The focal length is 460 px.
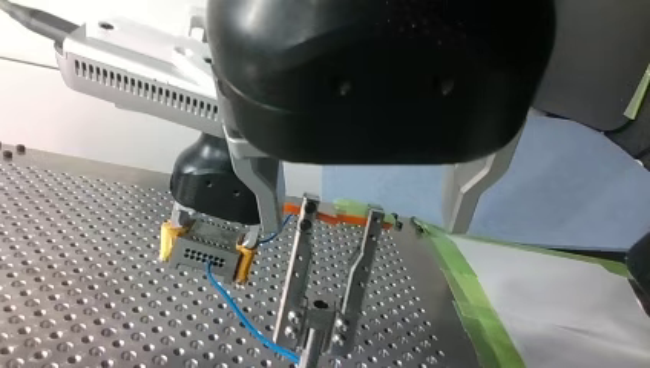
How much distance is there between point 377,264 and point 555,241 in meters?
0.36

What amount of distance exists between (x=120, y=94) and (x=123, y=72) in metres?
0.01

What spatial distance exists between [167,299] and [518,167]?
725 mm

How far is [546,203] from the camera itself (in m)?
0.80

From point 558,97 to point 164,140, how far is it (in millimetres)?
956

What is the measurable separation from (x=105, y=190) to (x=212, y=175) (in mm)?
316

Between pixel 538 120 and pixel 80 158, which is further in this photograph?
pixel 538 120

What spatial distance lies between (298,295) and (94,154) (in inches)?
41.20

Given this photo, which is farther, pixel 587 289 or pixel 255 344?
pixel 587 289

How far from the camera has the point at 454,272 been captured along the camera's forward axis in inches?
21.12

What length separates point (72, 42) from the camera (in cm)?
21.0

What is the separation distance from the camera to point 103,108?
3.400ft

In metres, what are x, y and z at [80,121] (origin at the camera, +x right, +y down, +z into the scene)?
(-0.557, -0.171, 1.043)

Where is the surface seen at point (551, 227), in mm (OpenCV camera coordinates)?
(351, 46, 743)

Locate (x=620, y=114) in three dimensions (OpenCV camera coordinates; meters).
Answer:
(0.636, -0.185, 1.025)

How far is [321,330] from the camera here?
185 mm

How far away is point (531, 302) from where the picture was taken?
0.51 meters

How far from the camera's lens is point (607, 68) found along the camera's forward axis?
1.04 meters

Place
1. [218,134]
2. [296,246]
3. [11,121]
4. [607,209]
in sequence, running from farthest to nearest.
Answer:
[11,121] > [607,209] > [218,134] > [296,246]

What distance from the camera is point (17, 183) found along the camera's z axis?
51.0 centimetres

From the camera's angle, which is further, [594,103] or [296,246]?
[594,103]

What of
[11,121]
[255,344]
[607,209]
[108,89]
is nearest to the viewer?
[108,89]

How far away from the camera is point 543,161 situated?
920 mm
